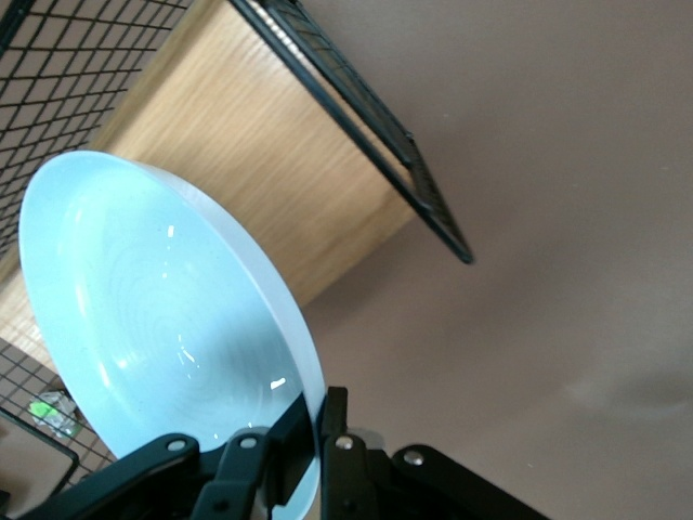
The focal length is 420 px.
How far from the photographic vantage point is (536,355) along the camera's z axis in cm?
46.5

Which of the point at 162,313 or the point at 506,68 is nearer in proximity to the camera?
the point at 162,313

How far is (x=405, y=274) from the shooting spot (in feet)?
1.407

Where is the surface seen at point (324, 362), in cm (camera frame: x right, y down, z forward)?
(-2.9, 11.6, 48.4)

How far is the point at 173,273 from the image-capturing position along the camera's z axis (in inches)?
7.27

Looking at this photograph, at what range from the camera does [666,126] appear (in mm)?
355

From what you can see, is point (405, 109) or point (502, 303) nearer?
point (405, 109)

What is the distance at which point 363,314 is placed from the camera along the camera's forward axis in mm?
453

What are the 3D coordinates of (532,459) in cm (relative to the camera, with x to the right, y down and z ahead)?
(23.6, 25.6, 53.6)

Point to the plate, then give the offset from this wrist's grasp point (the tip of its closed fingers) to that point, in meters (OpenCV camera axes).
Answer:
(162, 336), offset (-0.084, -0.022, 0.047)

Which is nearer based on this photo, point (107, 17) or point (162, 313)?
point (162, 313)

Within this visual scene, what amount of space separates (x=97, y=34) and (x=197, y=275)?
0.982 feet

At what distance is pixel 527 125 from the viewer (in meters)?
0.360

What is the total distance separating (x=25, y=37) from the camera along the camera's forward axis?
32.7cm

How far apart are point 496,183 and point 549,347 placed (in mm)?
201

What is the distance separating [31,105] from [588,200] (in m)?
0.514

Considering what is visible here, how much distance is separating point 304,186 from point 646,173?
1.077 feet

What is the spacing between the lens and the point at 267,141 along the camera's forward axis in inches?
8.59
